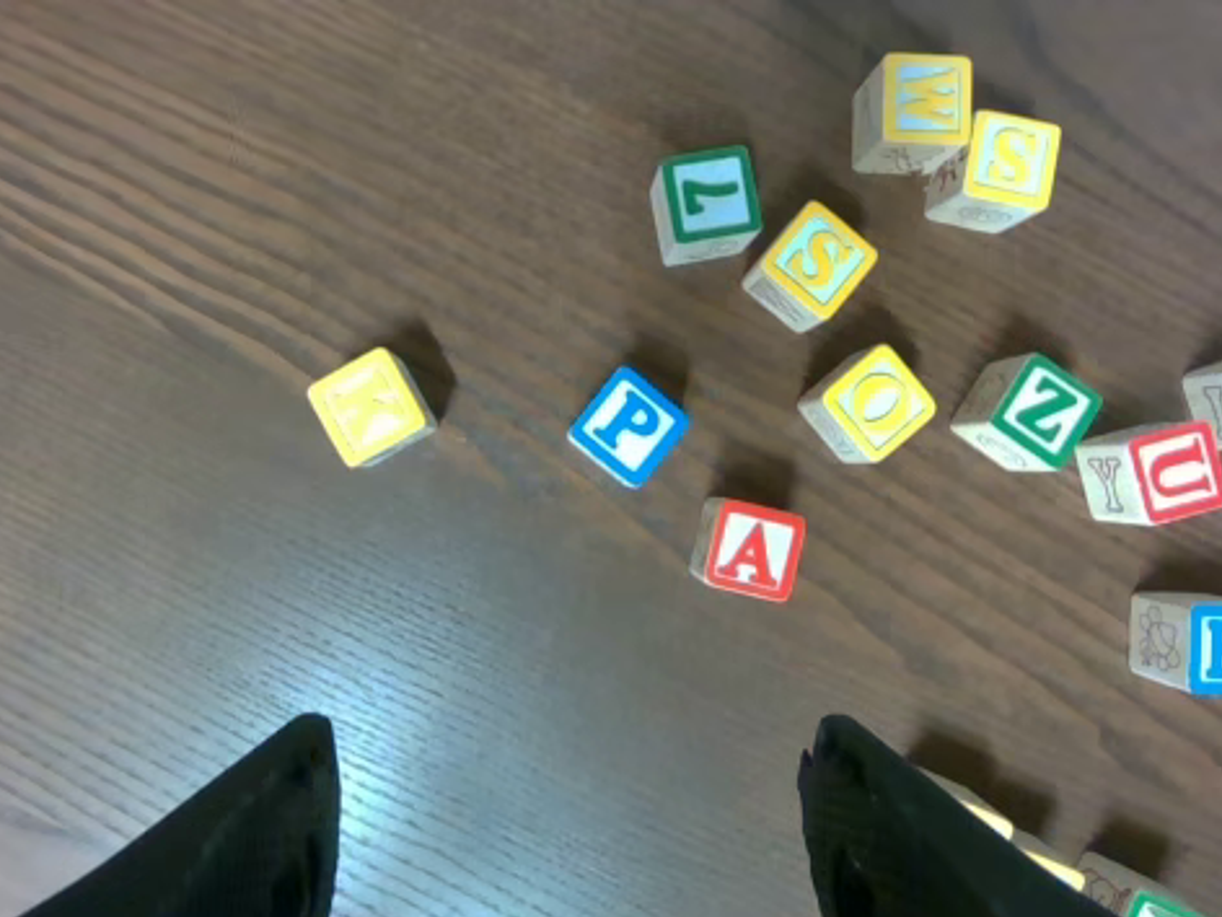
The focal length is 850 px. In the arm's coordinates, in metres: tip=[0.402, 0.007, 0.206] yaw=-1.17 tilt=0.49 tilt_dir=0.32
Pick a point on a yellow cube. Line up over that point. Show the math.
Yellow cube: pixel (366, 400)
Where the gripper would land: (536, 575)
Gap right in the image ≈ -0.057 m
Gap up in the image ≈ 0.060 m
Image right, in the arm's axes = (cos(yaw), sin(yaw)) = (cos(-1.17), sin(-1.17)) = (0.390, -0.921)
Image up, in the arm's axes = (-sin(yaw), cos(yaw)) = (0.921, 0.390)
Move = gap right × image right + gap up × image up = -0.057 × (0.390, -0.921) + 0.060 × (0.921, 0.390) = (0.033, 0.076) m
Goal = tip + move = (0.402, 0.007) + (0.033, 0.076) = (0.435, 0.083) m
Distance to move = √(0.033² + 0.076²) = 0.083 m
Already lined up (within 0.02 m)? 0.083 ≥ 0.02, so no
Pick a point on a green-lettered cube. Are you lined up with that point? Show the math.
Green-lettered cube: pixel (1029, 410)
Where the gripper would land: (536, 575)
Gap right in the image ≈ 0.164 m
Gap up in the image ≈ 0.060 m
Image right, in the arm's axes = (cos(yaw), sin(yaw)) = (cos(-1.17), sin(-1.17)) = (0.390, -0.921)
Image up, in the arm's axes = (-sin(yaw), cos(yaw)) = (0.921, 0.390)
Move = gap right × image right + gap up × image up = 0.164 × (0.390, -0.921) + 0.060 × (0.921, 0.390) = (0.119, -0.128) m
Goal = tip + move = (0.402, 0.007) + (0.119, -0.128) = (0.521, -0.121) m
Distance to move = √(0.119² + (-0.128)²) = 0.175 m
Lined up (within 0.02 m)? 0.175 ≥ 0.02, so no
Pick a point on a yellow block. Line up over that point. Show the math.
Yellow block: pixel (878, 402)
Where the gripper would land: (536, 575)
Gap right in the image ≈ 0.113 m
Gap up in the image ≈ 0.061 m
Image right, in the arm's axes = (cos(yaw), sin(yaw)) = (cos(-1.17), sin(-1.17)) = (0.390, -0.921)
Image up, in the arm's axes = (-sin(yaw), cos(yaw)) = (0.921, 0.390)
Move = gap right × image right + gap up × image up = 0.113 × (0.390, -0.921) + 0.061 × (0.921, 0.390) = (0.100, -0.080) m
Goal = tip + move = (0.402, 0.007) + (0.100, -0.080) = (0.502, -0.073) m
Distance to move = √(0.100² + (-0.080)²) = 0.128 m
Already lined up (within 0.02 m)? 0.128 ≥ 0.02, so no
